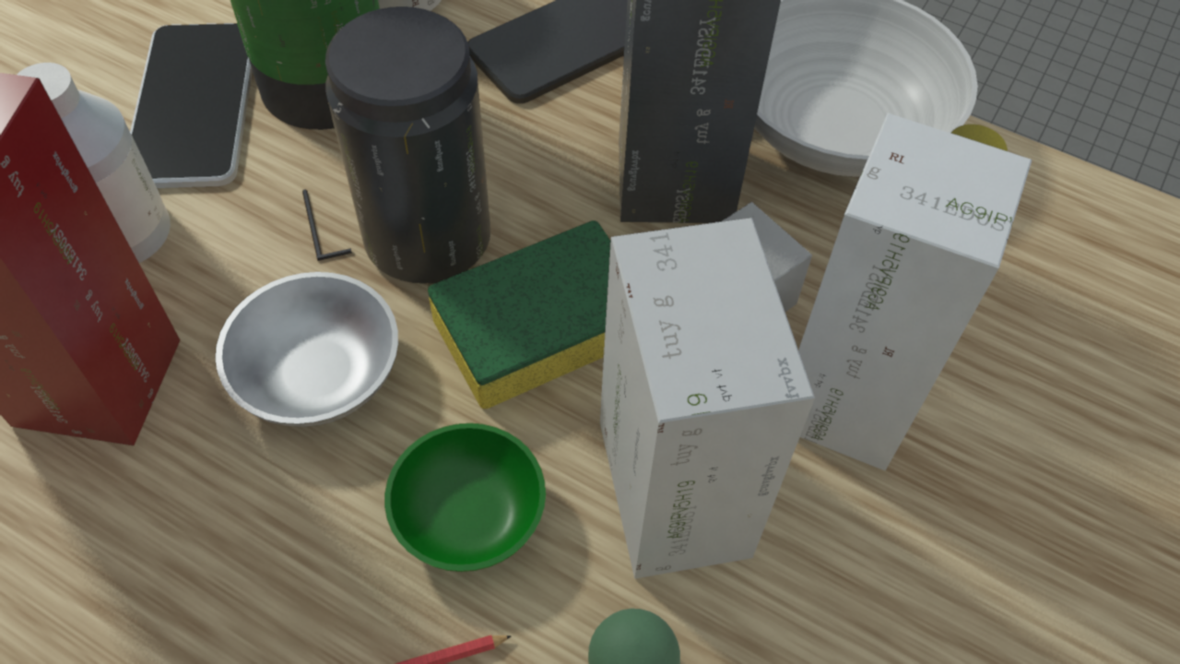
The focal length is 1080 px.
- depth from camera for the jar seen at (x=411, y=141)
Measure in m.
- 0.536 m.
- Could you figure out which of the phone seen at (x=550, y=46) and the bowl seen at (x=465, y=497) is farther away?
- The phone.
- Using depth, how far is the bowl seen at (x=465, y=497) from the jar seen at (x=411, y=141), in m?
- 0.184 m.
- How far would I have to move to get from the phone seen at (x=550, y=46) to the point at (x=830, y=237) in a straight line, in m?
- 0.236 m.
